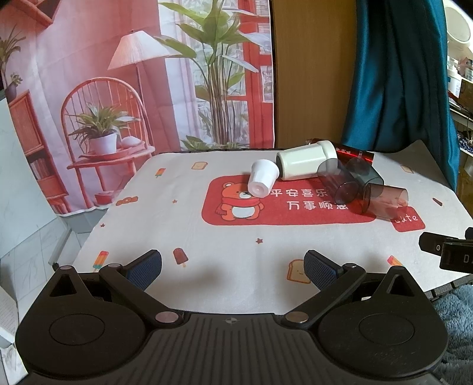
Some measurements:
Where in the image do you see a small white cup, and how far from the camera (in centimeters)? If something is missing from the image, reply "N/A".
Answer: (263, 181), 44 cm
Locate the larger cream cup with one point. If something is missing from the image, reply "N/A".
Answer: (306, 164)
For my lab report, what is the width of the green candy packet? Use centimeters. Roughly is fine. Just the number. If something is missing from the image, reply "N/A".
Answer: N/A
